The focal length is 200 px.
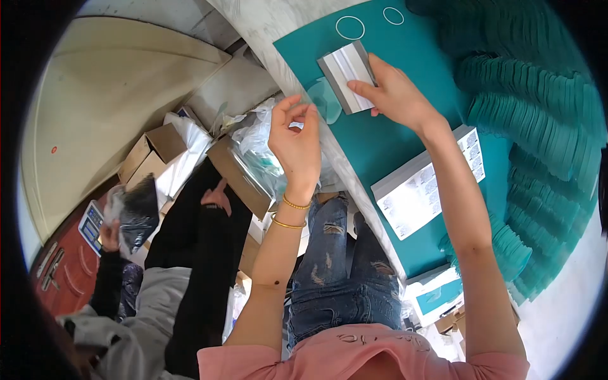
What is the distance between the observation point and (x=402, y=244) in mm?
457

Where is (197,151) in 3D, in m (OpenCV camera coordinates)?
(-0.636, -0.218, 0.895)

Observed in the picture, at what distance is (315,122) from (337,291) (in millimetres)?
409

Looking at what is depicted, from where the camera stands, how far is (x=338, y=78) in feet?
0.82

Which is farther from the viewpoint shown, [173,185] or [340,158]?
[173,185]

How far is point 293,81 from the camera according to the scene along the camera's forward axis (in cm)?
26.4

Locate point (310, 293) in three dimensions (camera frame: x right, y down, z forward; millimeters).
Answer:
(-15, 260, 454)

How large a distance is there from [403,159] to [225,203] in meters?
0.45

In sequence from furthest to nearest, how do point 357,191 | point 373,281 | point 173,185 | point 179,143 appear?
point 173,185 > point 179,143 > point 373,281 > point 357,191

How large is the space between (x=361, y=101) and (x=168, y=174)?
1.17 m

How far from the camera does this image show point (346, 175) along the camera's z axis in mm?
354

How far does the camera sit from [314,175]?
0.26 m

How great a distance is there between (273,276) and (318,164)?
19.5 centimetres

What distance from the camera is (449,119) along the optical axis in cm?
31.3

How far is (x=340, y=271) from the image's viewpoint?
52.7 cm

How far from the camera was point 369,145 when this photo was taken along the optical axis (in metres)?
0.32

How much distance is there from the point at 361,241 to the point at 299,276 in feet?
1.25

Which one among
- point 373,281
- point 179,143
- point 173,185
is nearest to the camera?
point 373,281

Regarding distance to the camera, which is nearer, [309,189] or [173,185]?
[309,189]

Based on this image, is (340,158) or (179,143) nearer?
(340,158)

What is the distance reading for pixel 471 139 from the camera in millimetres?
281

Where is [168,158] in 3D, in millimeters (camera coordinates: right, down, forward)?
(-674, -154, 694)

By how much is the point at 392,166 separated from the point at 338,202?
15.44 inches
